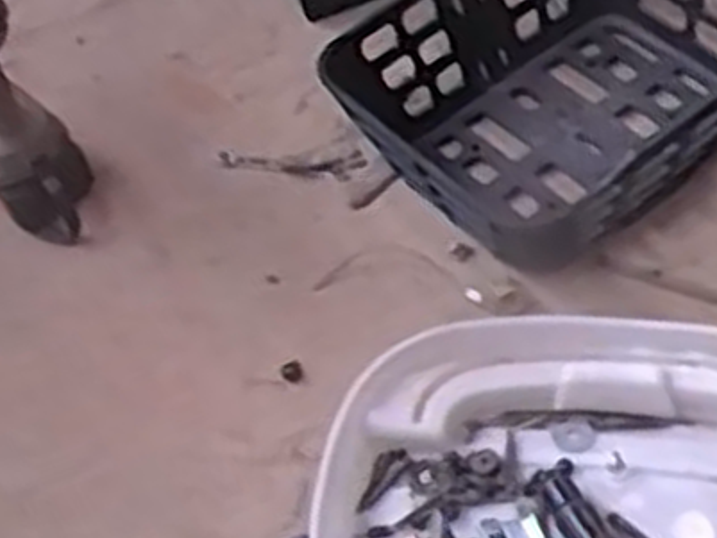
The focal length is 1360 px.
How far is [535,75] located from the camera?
3.824ft

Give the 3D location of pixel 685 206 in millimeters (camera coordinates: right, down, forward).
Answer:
(254, -49, 1047)

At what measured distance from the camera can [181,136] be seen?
116.6cm

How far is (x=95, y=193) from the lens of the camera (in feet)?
3.745

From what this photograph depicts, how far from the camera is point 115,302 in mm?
1067

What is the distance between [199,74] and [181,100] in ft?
0.098

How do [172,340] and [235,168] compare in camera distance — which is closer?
[172,340]

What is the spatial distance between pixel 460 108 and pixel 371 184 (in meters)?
0.103

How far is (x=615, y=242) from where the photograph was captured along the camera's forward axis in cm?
102.8

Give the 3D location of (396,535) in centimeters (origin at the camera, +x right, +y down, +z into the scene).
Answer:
(2.5, 17.6, 89.6)

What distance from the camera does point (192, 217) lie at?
113.3 cm

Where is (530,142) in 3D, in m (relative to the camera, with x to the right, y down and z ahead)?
(0.140, -0.104, 1.104)

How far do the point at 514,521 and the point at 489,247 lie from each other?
0.803ft

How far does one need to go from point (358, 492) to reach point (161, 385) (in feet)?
0.618

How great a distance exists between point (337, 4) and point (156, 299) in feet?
1.102

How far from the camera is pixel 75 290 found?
108.5 cm

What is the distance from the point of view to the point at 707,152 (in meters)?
1.050

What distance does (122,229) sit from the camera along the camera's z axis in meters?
1.125

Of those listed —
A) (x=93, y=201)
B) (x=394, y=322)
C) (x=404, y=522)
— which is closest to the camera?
(x=404, y=522)

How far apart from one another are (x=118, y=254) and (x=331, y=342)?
0.667 feet

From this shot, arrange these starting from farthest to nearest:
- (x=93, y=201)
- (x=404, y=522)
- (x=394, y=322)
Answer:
(x=93, y=201), (x=394, y=322), (x=404, y=522)

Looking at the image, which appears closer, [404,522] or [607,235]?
[404,522]
